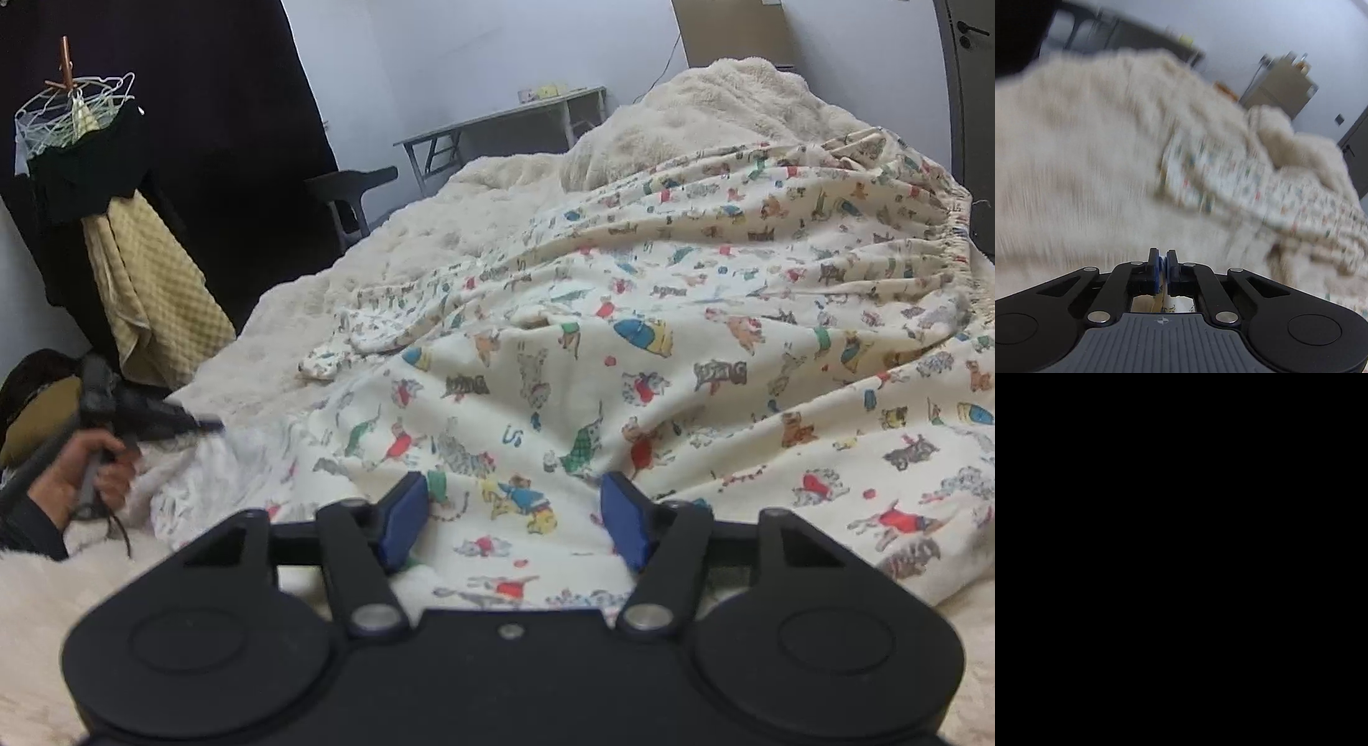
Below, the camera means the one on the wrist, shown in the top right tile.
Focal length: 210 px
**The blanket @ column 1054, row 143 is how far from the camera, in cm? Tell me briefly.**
The depth of the blanket @ column 1054, row 143 is 23.0 cm.

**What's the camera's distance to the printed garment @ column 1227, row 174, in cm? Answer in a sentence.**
From the lens, the printed garment @ column 1227, row 174 is about 43.8 cm away.

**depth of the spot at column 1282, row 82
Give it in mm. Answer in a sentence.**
Seen from the camera, the spot at column 1282, row 82 lies at a depth of 1331 mm.

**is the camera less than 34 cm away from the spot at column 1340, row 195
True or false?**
False.

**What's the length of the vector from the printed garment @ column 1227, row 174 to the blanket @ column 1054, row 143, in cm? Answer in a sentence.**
The printed garment @ column 1227, row 174 and the blanket @ column 1054, row 143 are 32.5 cm apart.

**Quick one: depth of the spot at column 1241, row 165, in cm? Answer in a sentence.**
Measured from the camera, the spot at column 1241, row 165 is 45.0 cm away.

